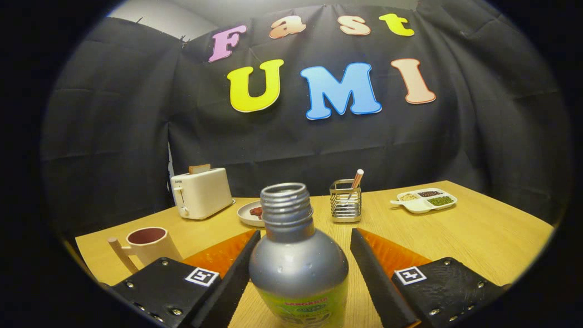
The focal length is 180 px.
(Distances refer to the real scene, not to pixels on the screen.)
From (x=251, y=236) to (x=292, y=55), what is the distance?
0.923 metres

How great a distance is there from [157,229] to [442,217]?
57.8 cm

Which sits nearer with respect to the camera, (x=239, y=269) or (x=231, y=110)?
(x=239, y=269)

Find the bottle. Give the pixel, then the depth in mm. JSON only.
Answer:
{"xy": [298, 272], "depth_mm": 84}

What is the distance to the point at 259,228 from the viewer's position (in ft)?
1.471

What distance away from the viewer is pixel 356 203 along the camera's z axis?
0.425 metres

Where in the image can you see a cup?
(147, 244)

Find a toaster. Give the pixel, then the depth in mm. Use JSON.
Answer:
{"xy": [201, 192], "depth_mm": 533}

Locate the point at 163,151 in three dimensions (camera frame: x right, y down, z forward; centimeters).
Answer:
(-83.6, -9.1, 97.4)

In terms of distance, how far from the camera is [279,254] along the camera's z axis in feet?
0.307

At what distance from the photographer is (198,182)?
526 millimetres

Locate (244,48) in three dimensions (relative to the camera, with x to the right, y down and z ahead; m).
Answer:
(-0.288, -0.760, 0.829)

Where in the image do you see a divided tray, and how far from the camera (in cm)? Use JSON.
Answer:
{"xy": [425, 200], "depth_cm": 39.4}

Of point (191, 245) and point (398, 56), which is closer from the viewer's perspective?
point (191, 245)

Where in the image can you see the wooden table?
[476,233]

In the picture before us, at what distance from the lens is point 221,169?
668 millimetres

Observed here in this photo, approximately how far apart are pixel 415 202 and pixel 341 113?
499 mm

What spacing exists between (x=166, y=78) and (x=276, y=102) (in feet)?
3.082

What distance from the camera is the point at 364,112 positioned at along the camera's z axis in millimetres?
691

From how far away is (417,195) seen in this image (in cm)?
44.8

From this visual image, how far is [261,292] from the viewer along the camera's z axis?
0.090 m

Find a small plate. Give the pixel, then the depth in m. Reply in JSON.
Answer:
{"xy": [251, 214], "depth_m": 0.524}
